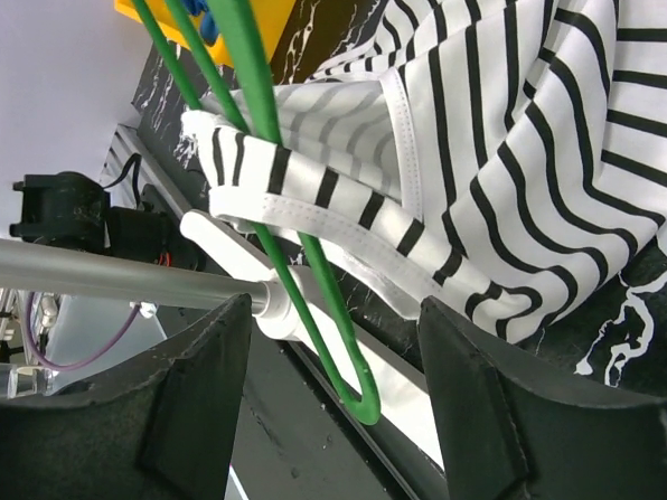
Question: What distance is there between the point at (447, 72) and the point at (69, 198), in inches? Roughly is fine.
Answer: roughly 15 inches

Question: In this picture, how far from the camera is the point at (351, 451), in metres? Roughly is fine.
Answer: I'd estimate 0.30 metres.

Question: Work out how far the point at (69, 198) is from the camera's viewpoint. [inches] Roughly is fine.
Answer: Estimated at 17 inches.

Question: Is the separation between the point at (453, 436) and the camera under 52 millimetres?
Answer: no

